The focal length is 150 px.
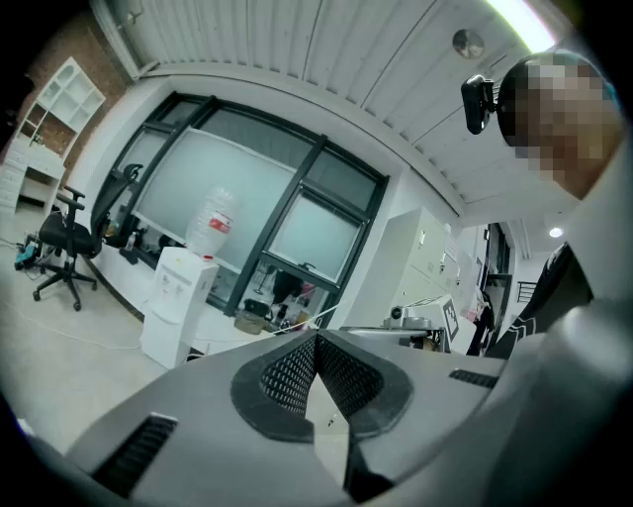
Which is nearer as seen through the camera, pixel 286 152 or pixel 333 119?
pixel 333 119

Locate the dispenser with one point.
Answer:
(176,302)

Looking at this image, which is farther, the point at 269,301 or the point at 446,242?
the point at 269,301

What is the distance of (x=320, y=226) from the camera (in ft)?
4.939

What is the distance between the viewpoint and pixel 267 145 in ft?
4.752

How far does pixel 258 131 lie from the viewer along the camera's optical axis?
1.442 metres

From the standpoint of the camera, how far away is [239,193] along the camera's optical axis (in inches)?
53.27

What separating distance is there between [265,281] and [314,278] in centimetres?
49.9

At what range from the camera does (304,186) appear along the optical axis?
4.658 feet

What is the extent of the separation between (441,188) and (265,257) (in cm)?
225.0

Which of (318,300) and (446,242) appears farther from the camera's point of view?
(318,300)

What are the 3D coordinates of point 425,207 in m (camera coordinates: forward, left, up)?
(1.453, -1.266, 0.526)

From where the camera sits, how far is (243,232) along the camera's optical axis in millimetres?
1348

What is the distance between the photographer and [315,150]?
1.458 meters

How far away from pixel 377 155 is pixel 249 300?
2.123m

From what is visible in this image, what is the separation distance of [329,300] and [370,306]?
610 mm

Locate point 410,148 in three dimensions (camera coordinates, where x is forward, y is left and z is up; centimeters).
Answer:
(134.4, -110.2, 121.9)

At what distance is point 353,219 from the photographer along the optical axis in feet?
5.135
